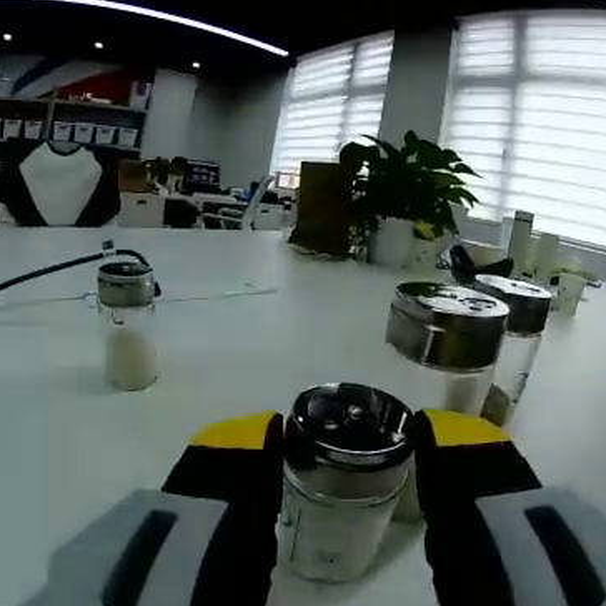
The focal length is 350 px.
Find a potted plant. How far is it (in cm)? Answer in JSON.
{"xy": [410, 187], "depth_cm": 87.5}
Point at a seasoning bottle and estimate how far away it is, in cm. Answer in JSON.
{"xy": [125, 303], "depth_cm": 19.9}
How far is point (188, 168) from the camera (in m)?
2.93
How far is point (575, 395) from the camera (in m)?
0.30
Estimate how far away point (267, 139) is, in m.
4.29
